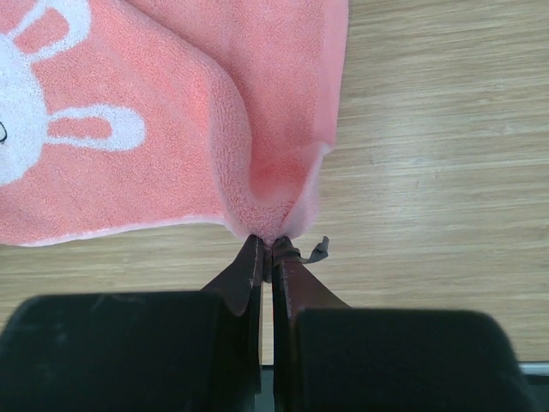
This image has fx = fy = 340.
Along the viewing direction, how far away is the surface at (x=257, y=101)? I'd say 22.9 centimetres.
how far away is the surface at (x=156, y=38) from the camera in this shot Its depth is about 22.0 centimetres.
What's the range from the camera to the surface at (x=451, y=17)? It's roughly 21.3 centimetres from the lens.
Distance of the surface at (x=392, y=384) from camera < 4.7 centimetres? Yes.
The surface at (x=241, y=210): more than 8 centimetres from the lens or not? Yes.
